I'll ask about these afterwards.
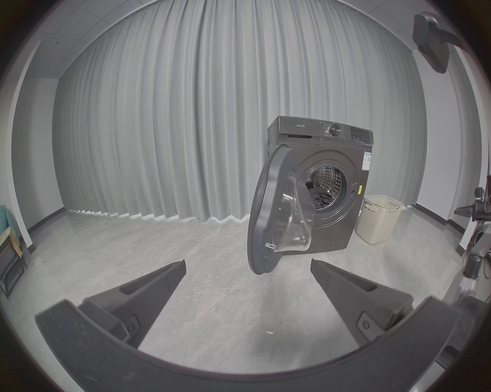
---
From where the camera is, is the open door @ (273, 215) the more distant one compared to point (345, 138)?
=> No.
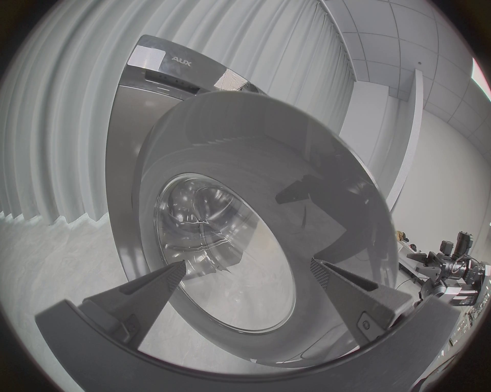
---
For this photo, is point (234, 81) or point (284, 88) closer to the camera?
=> That's point (234, 81).
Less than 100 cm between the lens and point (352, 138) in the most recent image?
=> No.
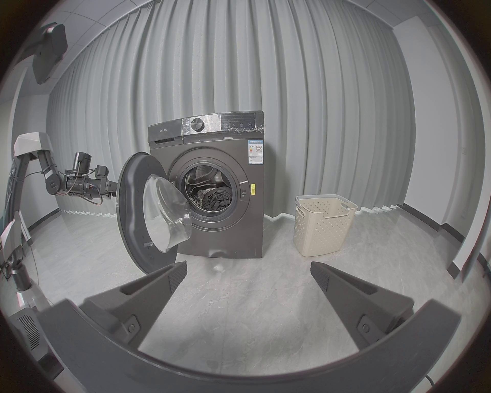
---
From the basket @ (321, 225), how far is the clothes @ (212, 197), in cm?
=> About 67.9 cm, straight-line.
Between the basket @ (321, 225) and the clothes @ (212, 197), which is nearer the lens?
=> Closer: the basket
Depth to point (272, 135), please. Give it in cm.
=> 104.5 cm from the camera.
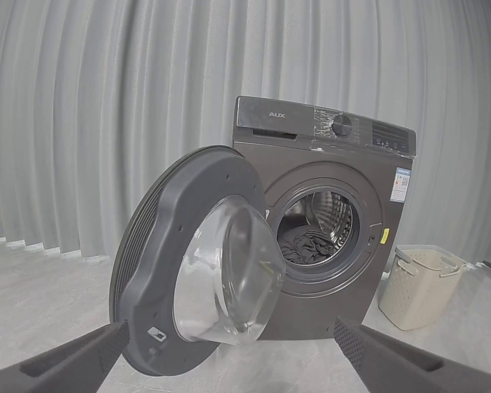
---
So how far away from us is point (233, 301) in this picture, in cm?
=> Depth: 30.4 cm.
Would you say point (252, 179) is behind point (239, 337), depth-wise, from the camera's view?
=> Yes.
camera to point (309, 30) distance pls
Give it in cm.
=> Maybe 96.5 cm.
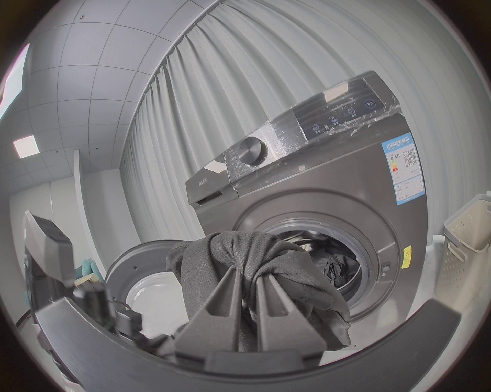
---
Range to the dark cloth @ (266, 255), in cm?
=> 8.1 cm.
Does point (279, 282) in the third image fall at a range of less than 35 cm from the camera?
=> No.
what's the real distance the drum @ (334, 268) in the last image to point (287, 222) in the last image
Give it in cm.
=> Roughly 27.4 cm in a straight line.
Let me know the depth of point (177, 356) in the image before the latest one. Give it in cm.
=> Around 29.4 cm.
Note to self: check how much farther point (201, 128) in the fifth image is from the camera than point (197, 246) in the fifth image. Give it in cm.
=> Something like 88.3 cm.
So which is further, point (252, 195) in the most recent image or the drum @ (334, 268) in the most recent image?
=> The drum @ (334, 268) in the most recent image, by depth.
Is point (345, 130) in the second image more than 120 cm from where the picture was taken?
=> Yes.
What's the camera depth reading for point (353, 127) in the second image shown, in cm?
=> Approximately 185.7 cm.
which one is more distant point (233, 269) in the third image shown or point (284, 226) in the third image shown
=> Point (284, 226) in the third image shown is farther.
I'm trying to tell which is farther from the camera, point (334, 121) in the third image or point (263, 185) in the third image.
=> point (334, 121) in the third image
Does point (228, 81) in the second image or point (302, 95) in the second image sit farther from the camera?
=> The farther one is point (302, 95) in the second image.
